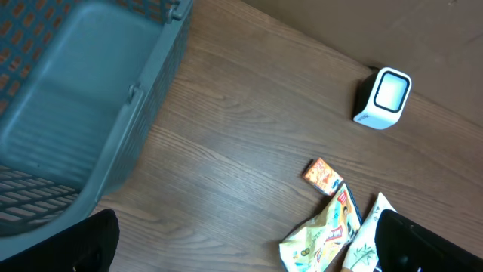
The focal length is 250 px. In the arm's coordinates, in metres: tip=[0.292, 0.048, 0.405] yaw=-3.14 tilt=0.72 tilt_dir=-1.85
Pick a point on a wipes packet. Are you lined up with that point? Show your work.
Wipes packet: pixel (321, 234)
Where the gripper would land if lowered vertically: (192, 199)
Error right in the image ≈ 0.251 m
Error up in the image ≈ -0.064 m
Image right, in the arm's axes = (cos(yaw), sin(yaw)) = (cos(-3.14), sin(-3.14)) = (-1.000, -0.002)
Image up, in the arm's axes = (-sin(yaw), cos(yaw)) = (0.002, -1.000)
Move = error right × image right + error up × image up = 0.251 × (-1.000, -0.002) + (-0.064) × (0.002, -1.000) = (-0.251, 0.063) m
Target = tip + move = (0.292, 0.048) + (-0.251, 0.063) = (0.041, 0.111) m
Distance to move = √((-0.251)² + 0.063²) = 0.259 m
Lined up (within 0.02 m)? 0.259 ≥ 0.02, so no
